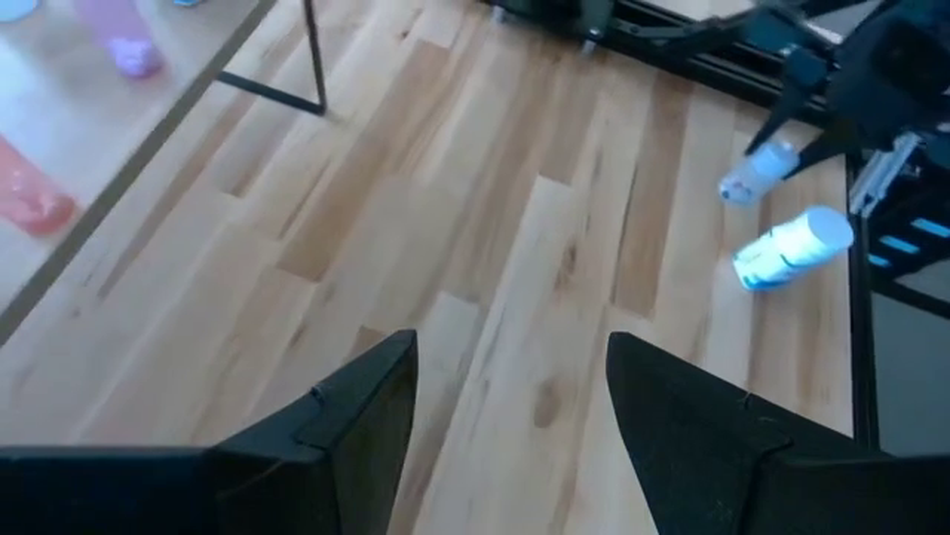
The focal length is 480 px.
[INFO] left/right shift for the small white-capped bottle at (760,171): 0.233 meters to the right
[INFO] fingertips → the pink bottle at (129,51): 0.266 meters
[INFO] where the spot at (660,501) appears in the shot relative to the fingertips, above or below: below
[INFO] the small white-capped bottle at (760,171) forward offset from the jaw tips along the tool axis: 0.322 meters
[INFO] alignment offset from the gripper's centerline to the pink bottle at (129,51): 0.189 meters to the left; 0.078 meters up
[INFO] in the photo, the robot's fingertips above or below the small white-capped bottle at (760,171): below
